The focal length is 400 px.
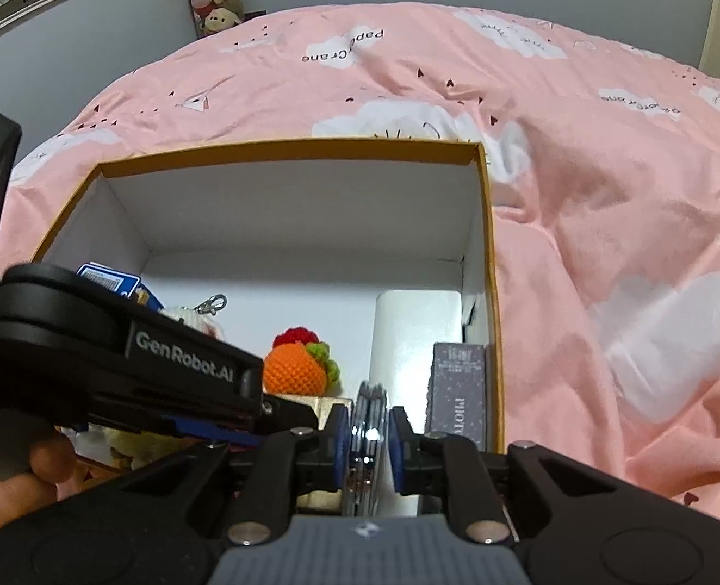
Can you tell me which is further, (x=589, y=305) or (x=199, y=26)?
(x=199, y=26)

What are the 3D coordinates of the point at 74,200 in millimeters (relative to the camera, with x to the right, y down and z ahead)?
(-218, -74, 251)

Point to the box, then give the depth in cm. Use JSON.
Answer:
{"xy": [488, 257], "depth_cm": 17.9}

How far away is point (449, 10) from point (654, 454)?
86.4cm

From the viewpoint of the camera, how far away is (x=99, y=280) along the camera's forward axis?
0.258m

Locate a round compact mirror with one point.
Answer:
(368, 431)

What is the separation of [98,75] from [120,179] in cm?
155.8

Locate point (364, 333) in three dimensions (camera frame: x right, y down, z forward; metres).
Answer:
(0.003, 0.029, 0.286)

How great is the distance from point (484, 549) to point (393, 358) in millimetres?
199

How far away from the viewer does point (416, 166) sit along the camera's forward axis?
24.9cm

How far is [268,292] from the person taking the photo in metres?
0.316

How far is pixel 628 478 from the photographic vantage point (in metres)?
0.194

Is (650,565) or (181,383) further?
(181,383)

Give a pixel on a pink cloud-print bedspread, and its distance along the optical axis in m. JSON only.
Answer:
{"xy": [621, 181], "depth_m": 0.263}

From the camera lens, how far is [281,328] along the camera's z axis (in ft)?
0.967

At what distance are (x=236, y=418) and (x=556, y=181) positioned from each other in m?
0.324

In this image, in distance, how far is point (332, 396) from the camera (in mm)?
256

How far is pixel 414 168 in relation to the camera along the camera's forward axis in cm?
25.1

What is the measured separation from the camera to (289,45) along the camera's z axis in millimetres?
683

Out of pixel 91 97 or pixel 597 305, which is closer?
pixel 597 305
